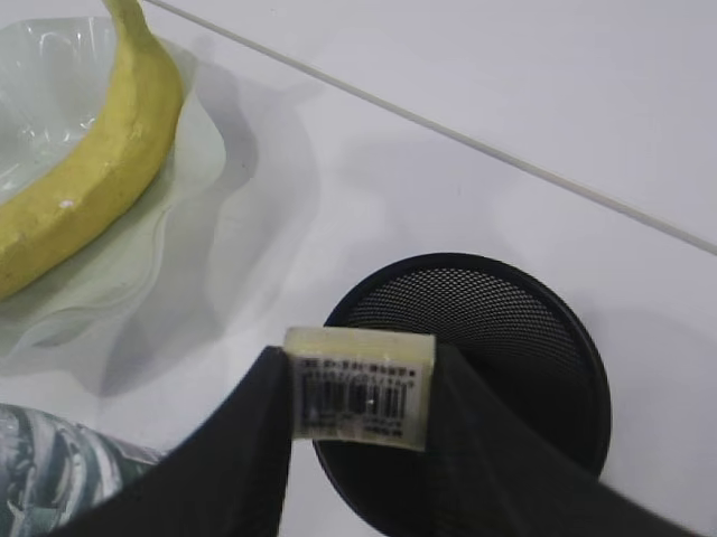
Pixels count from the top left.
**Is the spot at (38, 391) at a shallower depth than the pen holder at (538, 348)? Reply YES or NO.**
NO

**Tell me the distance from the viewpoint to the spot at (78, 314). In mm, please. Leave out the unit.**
251

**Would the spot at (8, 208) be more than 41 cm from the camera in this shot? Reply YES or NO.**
NO

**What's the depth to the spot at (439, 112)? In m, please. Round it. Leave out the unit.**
0.33

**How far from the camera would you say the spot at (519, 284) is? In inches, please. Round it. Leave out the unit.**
7

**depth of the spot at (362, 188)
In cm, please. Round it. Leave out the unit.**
31

